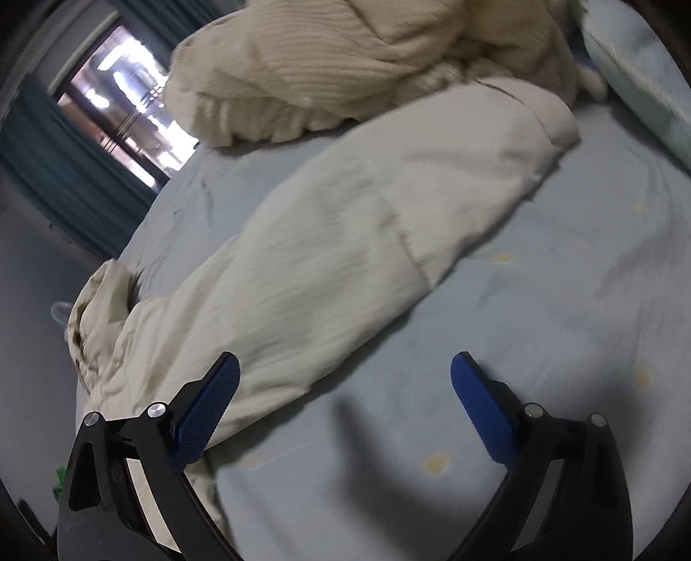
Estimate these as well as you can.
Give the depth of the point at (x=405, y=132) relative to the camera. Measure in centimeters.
18.8cm
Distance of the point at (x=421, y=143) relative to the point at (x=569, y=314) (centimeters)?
15.6cm
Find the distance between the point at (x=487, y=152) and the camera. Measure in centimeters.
14.6cm
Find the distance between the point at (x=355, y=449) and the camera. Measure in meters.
0.125m
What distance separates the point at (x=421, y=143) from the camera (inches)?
7.0in
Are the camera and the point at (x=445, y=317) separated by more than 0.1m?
yes
